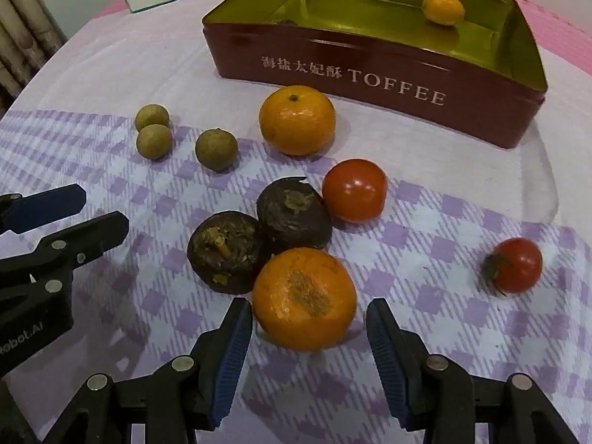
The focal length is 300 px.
If the photo is trimmed a little at a time from the top, which of the red tomato at pixel x=354, y=186 or the small orange fruit at pixel x=303, y=292 gets cut off first? -> the red tomato
If fog creeps into the image from the top edge, which of the red tomato at pixel x=354, y=186 or the small orange fruit at pixel x=303, y=292 is swallowed first? -> the red tomato
